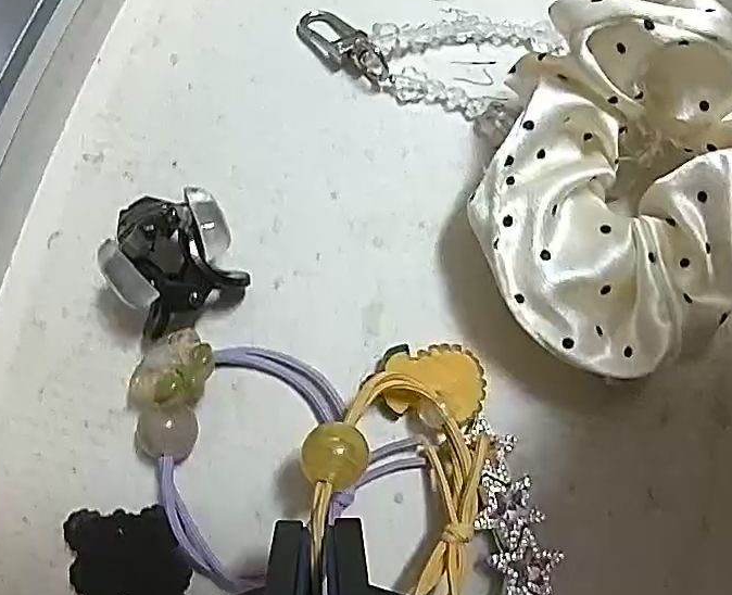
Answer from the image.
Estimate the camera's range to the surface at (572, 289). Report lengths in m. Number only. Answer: 0.139
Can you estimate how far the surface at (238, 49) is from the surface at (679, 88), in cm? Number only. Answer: 11.4
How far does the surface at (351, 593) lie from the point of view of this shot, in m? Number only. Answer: 0.089
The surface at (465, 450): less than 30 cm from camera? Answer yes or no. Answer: yes
